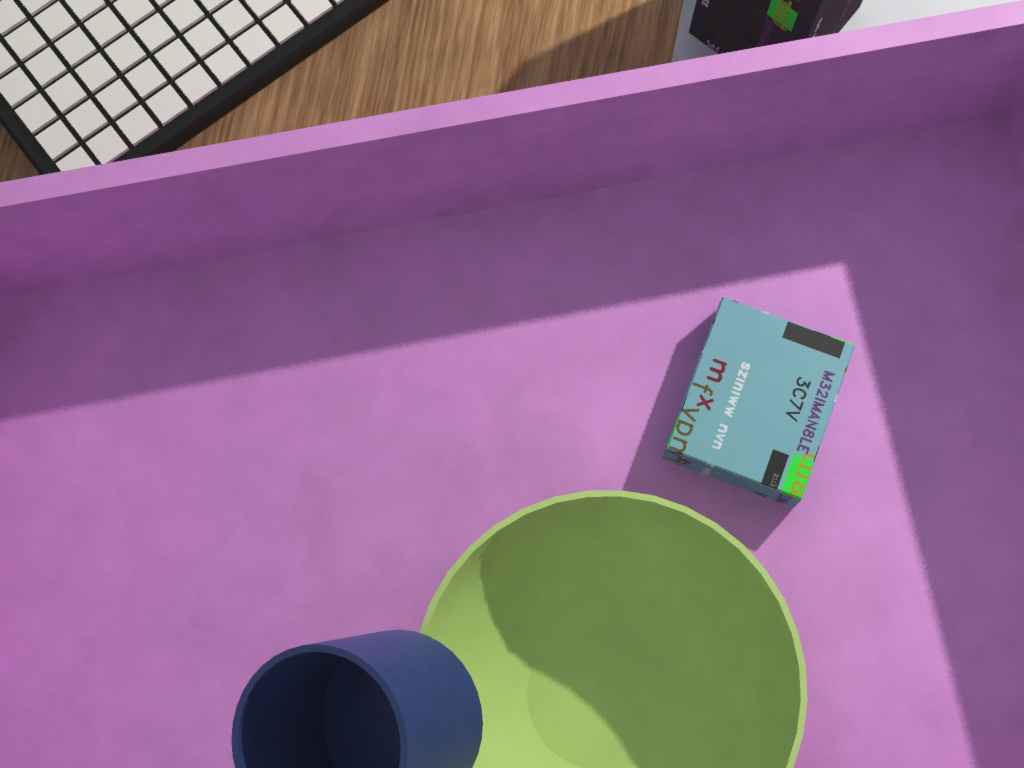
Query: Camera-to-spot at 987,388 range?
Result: 87.4cm
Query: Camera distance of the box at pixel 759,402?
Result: 84.6cm
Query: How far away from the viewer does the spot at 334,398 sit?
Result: 86.9cm
